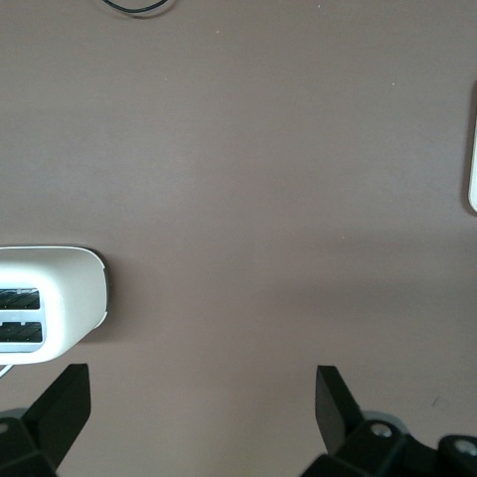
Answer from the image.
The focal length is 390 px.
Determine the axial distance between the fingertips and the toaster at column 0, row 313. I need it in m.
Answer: Roughly 0.318 meters ahead of the tips.
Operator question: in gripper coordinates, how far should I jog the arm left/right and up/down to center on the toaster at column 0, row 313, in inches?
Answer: Go 10.9 inches left and 2.2 inches down.
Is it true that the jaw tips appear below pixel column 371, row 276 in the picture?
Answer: Yes.
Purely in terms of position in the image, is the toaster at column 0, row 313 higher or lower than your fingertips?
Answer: In the image, the toaster at column 0, row 313 appears higher than the fingertips.
